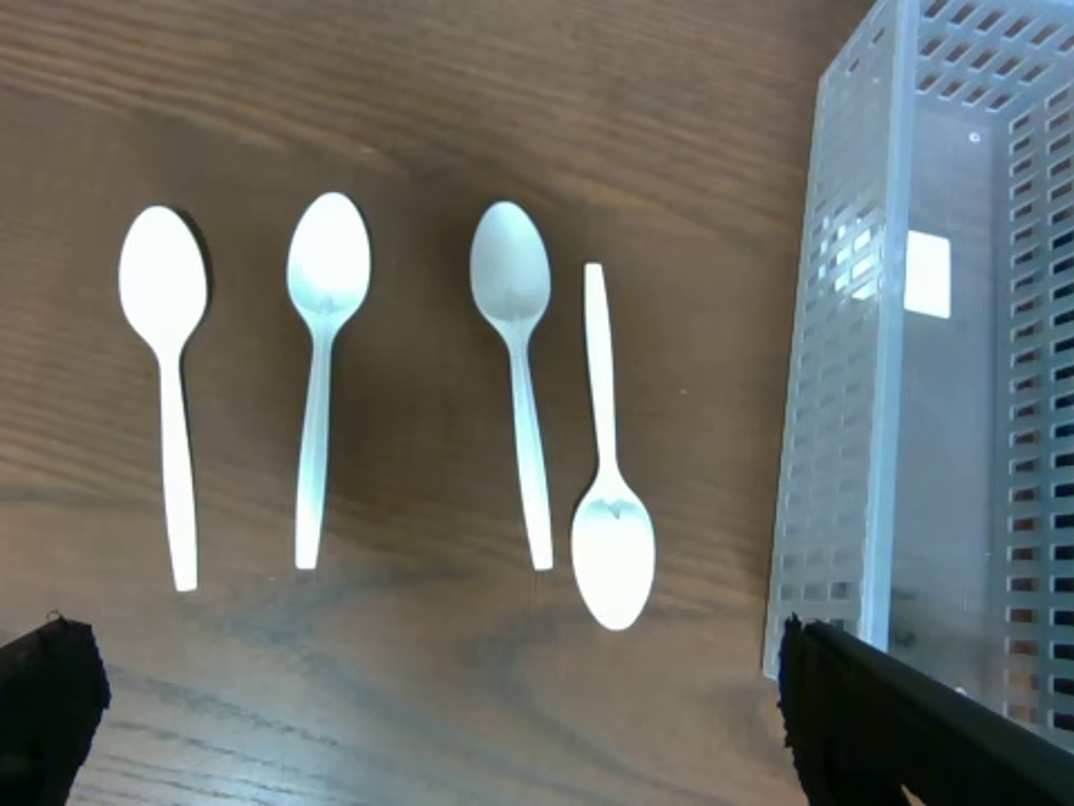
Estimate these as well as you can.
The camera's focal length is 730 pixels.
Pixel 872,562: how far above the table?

82 mm

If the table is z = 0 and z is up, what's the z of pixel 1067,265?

40 mm

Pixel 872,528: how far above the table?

83 mm

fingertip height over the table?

218 mm

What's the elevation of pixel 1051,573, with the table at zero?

28 mm

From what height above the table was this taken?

318 mm

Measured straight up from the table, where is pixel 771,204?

0 mm

